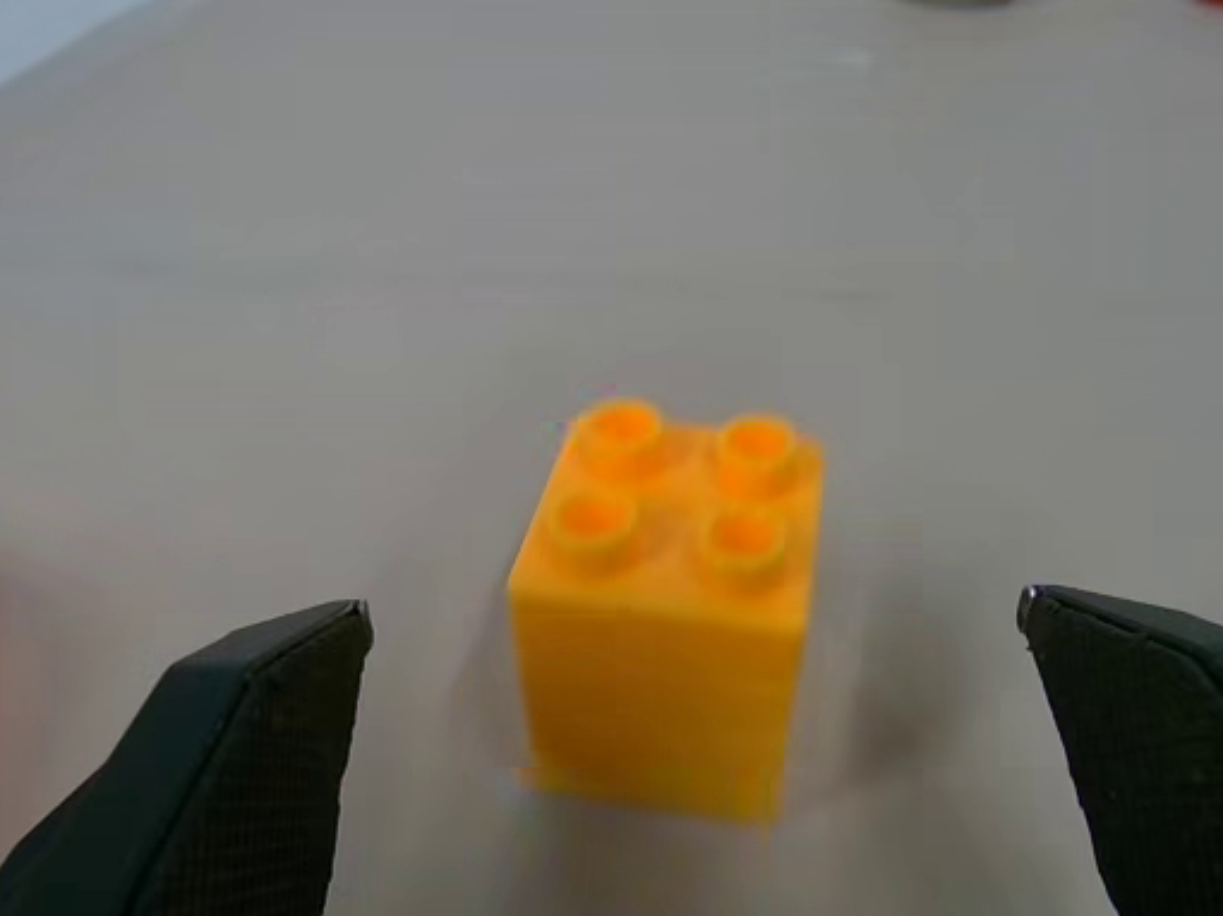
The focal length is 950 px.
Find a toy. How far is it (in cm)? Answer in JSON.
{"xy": [660, 576], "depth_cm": 10.4}
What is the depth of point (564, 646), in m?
0.108
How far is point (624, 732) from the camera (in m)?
0.116
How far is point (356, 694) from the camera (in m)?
0.097
